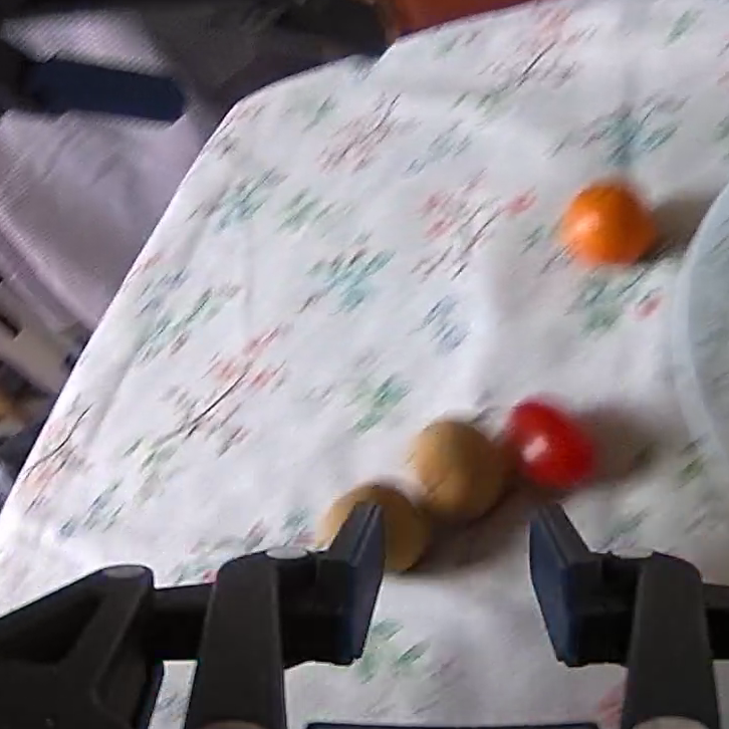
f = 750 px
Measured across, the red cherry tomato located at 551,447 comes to 2.0 cm.
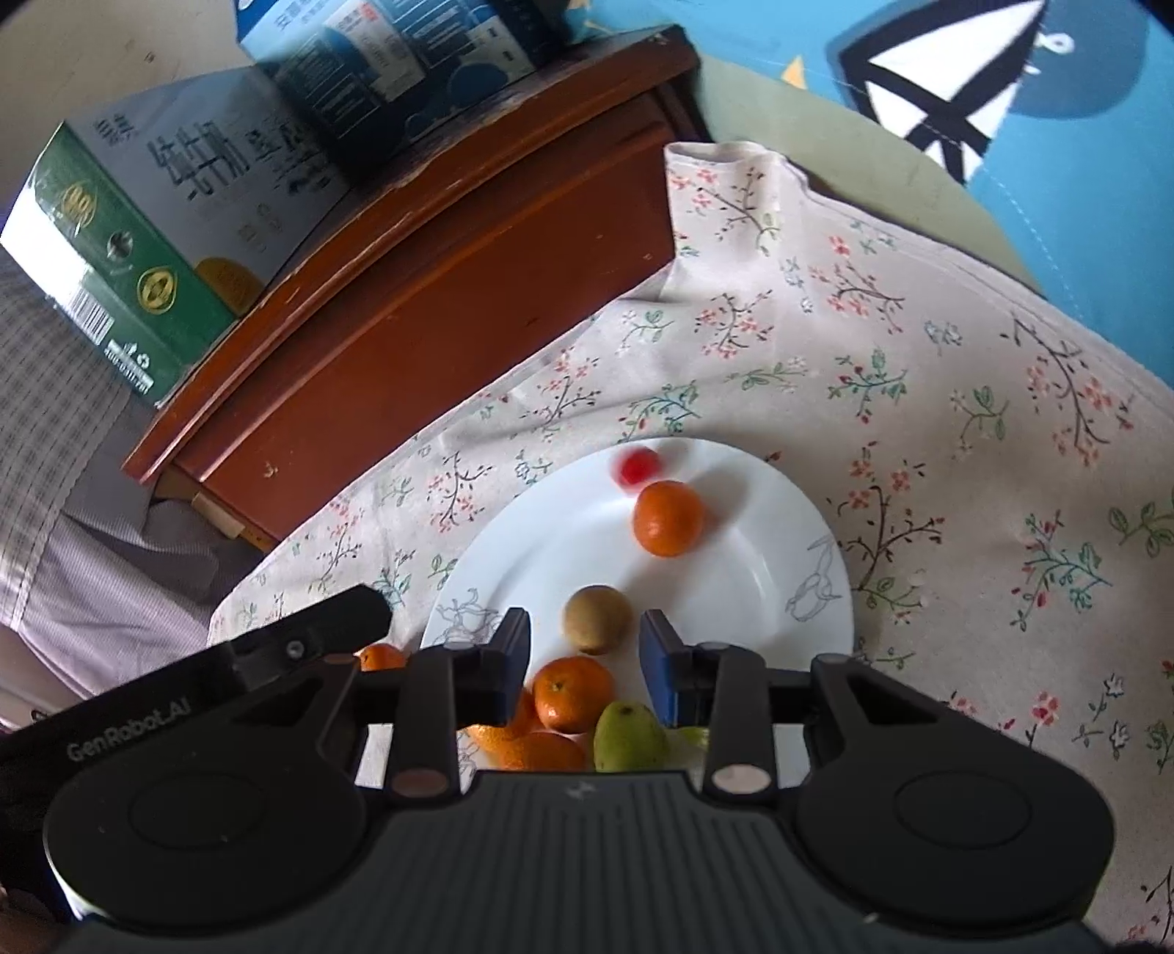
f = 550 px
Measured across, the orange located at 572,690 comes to 3.1 cm.
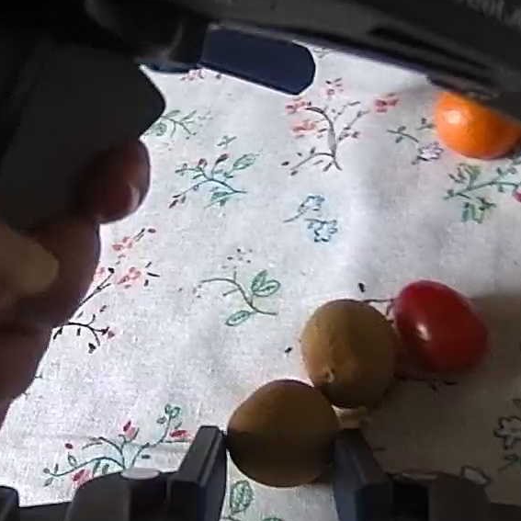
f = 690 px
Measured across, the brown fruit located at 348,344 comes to 2.5 cm.
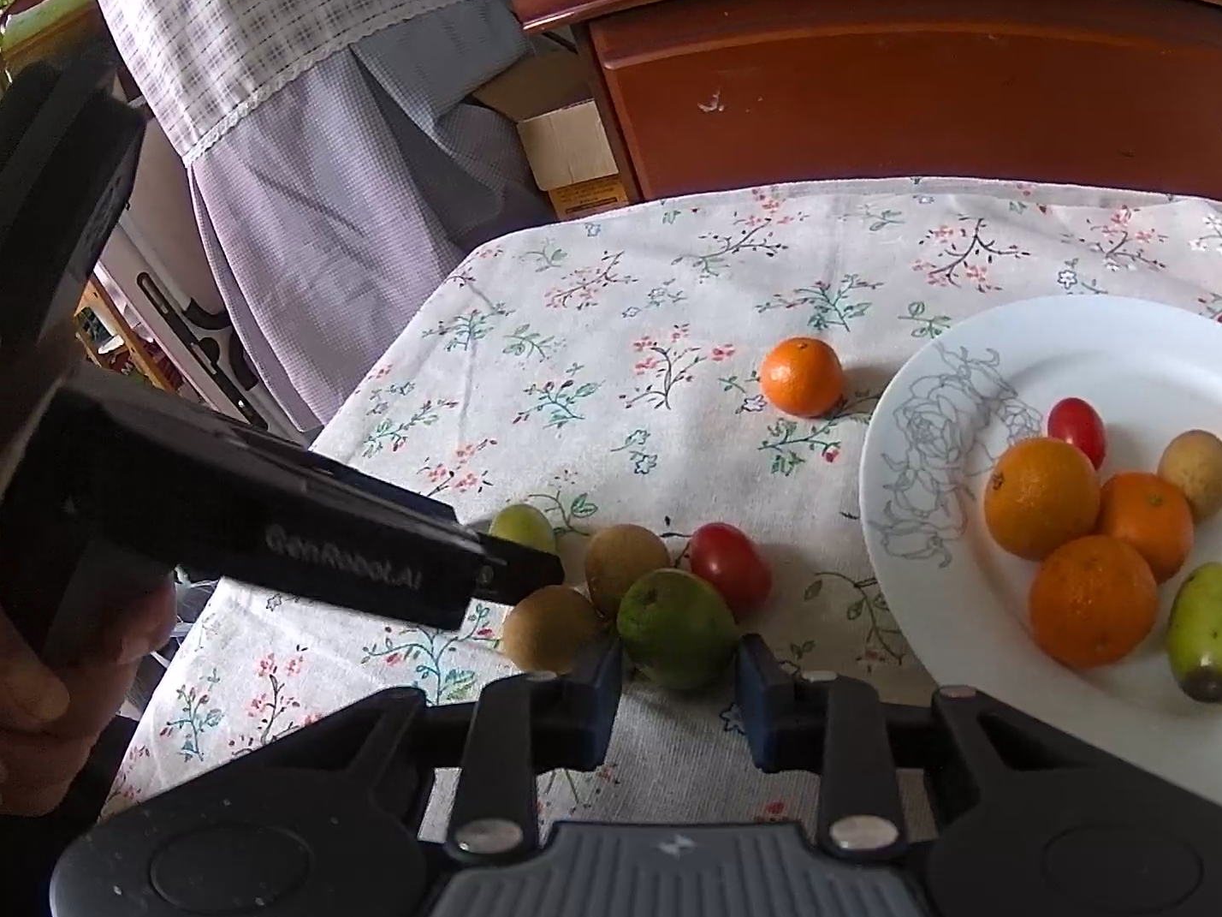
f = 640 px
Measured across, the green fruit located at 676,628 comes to 2.9 cm.
